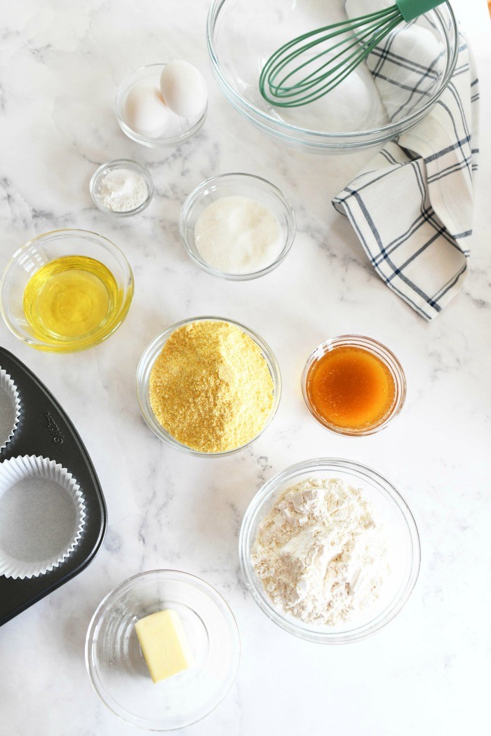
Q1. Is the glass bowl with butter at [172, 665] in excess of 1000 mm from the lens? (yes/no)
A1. No

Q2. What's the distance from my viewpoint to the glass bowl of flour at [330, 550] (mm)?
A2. 603 mm

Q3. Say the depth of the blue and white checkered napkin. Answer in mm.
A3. 654 mm

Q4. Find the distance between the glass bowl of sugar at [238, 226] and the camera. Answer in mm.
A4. 664 mm

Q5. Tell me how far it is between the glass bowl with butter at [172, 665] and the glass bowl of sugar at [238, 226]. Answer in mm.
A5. 336 mm

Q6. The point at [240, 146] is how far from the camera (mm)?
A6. 682 mm

